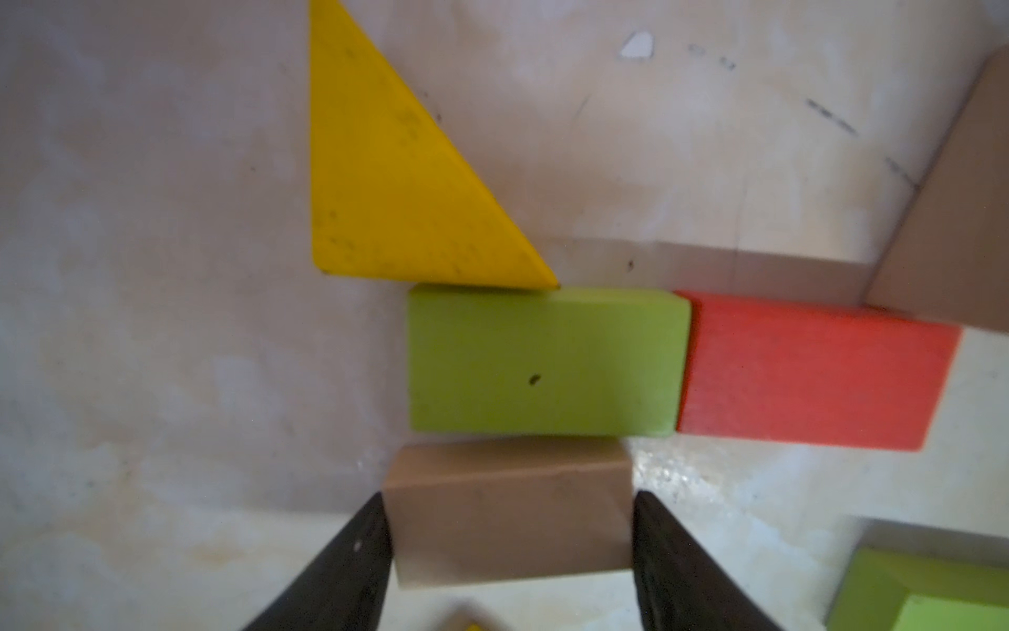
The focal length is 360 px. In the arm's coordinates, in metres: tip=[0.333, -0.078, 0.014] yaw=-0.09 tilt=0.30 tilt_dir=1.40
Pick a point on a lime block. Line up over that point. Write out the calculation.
Lime block: at (545, 360)
Going straight down, the gripper lands at: (510, 512)
Error right in the image ≈ 0.008 m
Error up in the image ≈ 0.043 m
Image right, in the arm's axes = (cos(yaw), sin(yaw)) = (cos(-0.09), sin(-0.09)) = (0.996, -0.090)
Image up, in the arm's axes = (-sin(yaw), cos(yaw)) = (0.090, 0.996)
Move = error right · image right + error up · image up = 0.008 · (0.996, -0.090) + 0.043 · (0.090, 0.996) = (0.012, 0.042) m
Goal = tip + move = (0.333, -0.078) + (0.012, 0.042) = (0.345, -0.036) m
Length of the move = √(0.012² + 0.042²) = 0.044 m
Lined up already (within 0.02 m)? 0.044 ≥ 0.02, so no
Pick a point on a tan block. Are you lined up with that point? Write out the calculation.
Tan block: at (510, 525)
Going straight down, the gripper lands at: (510, 512)
Error right in the image ≈ 0.000 m
Error up in the image ≈ 0.007 m (measured in the arm's xy plane; from this camera angle, the point appears below the landing spot)
Image right, in the arm's axes = (cos(yaw), sin(yaw)) = (cos(-0.09), sin(-0.09)) = (0.996, -0.090)
Image up, in the arm's axes = (-sin(yaw), cos(yaw)) = (0.090, 0.996)
Move = error right · image right + error up · image up = 0.000 · (0.996, -0.090) + 0.007 · (0.090, 0.996) = (0.001, 0.007) m
Goal = tip + move = (0.333, -0.078) + (0.001, 0.007) = (0.334, -0.071) m
Length of the move = √(0.001² + 0.007²) = 0.007 m
Lined up (within 0.02 m)? 0.007 < 0.02, so yes
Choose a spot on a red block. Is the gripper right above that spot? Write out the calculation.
Red block: at (814, 377)
Going straight down, the gripper lands at: (510, 512)
Error right in the image ≈ 0.067 m
Error up in the image ≈ 0.039 m
Image right, in the arm's axes = (cos(yaw), sin(yaw)) = (cos(-0.09), sin(-0.09)) = (0.996, -0.090)
Image up, in the arm's axes = (-sin(yaw), cos(yaw)) = (0.090, 0.996)
Move = error right · image right + error up · image up = 0.067 · (0.996, -0.090) + 0.039 · (0.090, 0.996) = (0.070, 0.033) m
Goal = tip + move = (0.333, -0.078) + (0.070, 0.033) = (0.403, -0.045) m
Length of the move = √(0.070² + 0.033²) = 0.077 m
Lined up (within 0.02 m)? 0.077 ≥ 0.02, so no
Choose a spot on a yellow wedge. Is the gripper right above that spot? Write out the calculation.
Yellow wedge: at (403, 181)
Going straight down, the gripper lands at: (510, 512)
Error right in the image ≈ -0.016 m
Error up in the image ≈ 0.076 m
Image right, in the arm's axes = (cos(yaw), sin(yaw)) = (cos(-0.09), sin(-0.09)) = (0.996, -0.090)
Image up, in the arm's axes = (-sin(yaw), cos(yaw)) = (0.090, 0.996)
Move = error right · image right + error up · image up = -0.016 · (0.996, -0.090) + 0.076 · (0.090, 0.996) = (-0.009, 0.077) m
Goal = tip + move = (0.333, -0.078) + (-0.009, 0.077) = (0.324, -0.001) m
Length of the move = √((-0.009)² + 0.077²) = 0.078 m
Lined up (within 0.02 m)? 0.078 ≥ 0.02, so no
